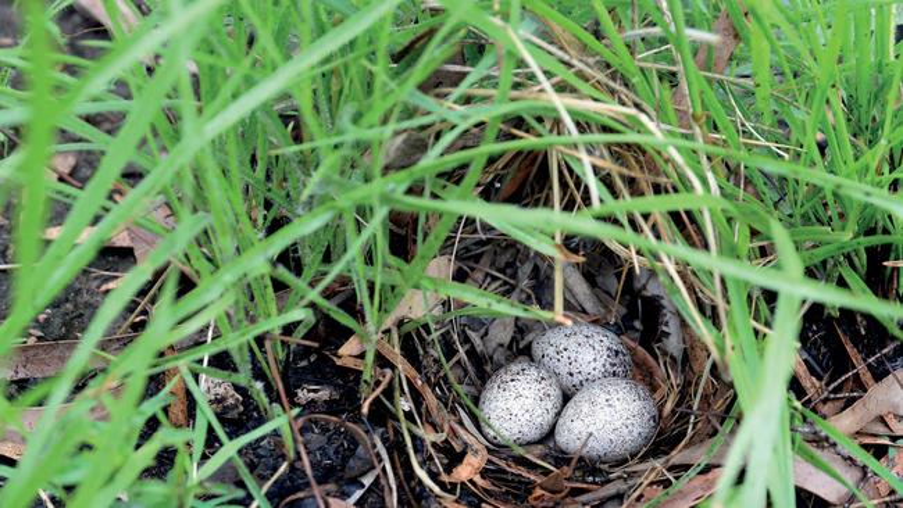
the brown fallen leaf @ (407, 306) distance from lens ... 36.0 centimeters
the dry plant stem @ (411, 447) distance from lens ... 33.8 centimeters
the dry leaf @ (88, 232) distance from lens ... 42.1 centimeters
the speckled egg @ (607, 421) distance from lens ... 36.4 centimeters
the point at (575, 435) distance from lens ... 36.7 centimeters
